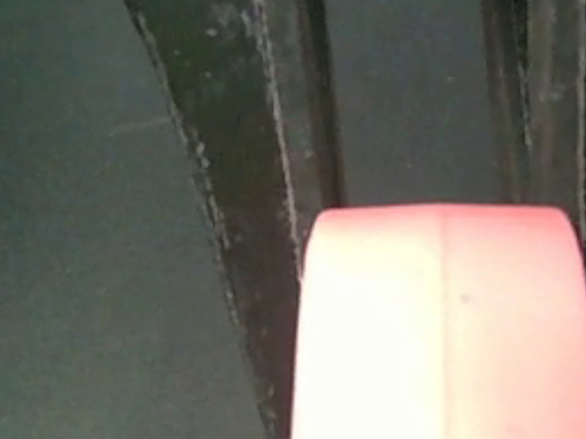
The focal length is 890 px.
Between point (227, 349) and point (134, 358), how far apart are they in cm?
2.3

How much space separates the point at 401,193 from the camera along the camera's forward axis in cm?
23.8

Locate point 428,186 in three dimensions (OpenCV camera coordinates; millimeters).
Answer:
(37, -9, 238)

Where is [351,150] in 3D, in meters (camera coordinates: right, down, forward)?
(0.017, -0.019, 0.247)

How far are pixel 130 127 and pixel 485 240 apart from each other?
21.3cm

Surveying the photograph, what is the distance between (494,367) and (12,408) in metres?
0.19

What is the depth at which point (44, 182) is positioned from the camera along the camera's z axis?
255 millimetres

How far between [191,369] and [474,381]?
0.571 ft

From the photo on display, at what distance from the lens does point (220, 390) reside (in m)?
0.22

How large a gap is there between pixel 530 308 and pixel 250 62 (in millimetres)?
25

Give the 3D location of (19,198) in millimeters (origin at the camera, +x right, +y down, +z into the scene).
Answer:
(-73, -5, 253)

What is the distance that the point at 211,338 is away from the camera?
0.22 m

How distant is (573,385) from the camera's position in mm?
51

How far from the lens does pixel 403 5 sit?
272 millimetres

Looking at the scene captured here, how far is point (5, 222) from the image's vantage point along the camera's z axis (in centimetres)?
25.0

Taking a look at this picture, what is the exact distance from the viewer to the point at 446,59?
10.21 inches

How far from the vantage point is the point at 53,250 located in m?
0.24
